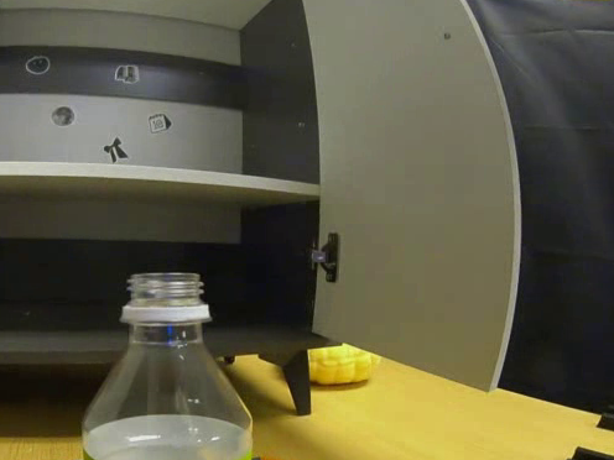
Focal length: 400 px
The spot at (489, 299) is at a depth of 0.303m.
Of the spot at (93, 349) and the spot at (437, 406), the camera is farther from the spot at (437, 406).
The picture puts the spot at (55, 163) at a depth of 0.314m.
